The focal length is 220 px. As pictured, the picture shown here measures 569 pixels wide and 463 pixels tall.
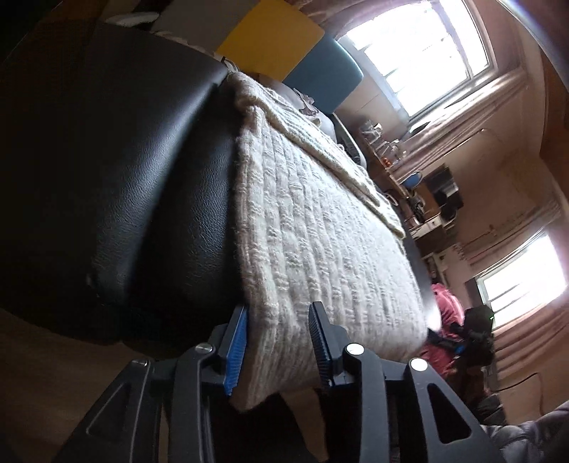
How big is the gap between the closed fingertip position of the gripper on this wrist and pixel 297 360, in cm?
4.3

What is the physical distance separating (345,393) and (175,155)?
0.195m

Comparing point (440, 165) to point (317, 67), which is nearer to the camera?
point (317, 67)

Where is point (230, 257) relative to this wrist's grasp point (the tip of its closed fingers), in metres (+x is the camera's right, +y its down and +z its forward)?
(-0.032, -0.028, 0.009)

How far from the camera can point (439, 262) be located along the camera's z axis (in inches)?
92.62

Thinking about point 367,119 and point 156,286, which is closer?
point 156,286

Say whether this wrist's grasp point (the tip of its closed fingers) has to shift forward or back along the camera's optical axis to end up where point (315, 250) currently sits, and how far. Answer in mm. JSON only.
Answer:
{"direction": "forward", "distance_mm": 57}

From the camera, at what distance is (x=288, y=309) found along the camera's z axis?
13.5 cm

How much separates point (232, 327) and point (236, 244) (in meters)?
0.067

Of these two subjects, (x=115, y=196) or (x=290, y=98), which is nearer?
(x=115, y=196)

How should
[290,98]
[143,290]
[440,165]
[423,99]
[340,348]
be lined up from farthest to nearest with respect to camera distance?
1. [440,165]
2. [423,99]
3. [290,98]
4. [143,290]
5. [340,348]

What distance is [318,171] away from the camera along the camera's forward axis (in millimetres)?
286

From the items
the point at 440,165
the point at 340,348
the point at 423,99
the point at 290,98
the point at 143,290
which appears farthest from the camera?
the point at 440,165

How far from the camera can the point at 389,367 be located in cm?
6.7

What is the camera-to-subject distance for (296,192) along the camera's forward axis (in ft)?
0.687

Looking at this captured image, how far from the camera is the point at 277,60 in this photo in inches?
30.52

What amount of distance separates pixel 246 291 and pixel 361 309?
4.83 inches

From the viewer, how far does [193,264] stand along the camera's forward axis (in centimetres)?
12.4

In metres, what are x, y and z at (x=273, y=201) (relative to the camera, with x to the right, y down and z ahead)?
(-0.005, -0.039, 0.184)

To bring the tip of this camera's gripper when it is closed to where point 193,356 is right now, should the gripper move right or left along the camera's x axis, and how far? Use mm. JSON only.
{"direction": "left", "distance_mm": 32}

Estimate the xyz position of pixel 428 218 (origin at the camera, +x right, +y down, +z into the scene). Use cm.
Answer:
(160.0, -31.4, 195.4)

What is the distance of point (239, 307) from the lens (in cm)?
11.1

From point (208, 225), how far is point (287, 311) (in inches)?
3.01

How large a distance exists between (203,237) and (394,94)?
1.910 m

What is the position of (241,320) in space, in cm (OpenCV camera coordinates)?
(-1.9, 3.6, 10.2)

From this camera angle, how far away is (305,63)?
0.813m

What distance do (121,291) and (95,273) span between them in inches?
0.69
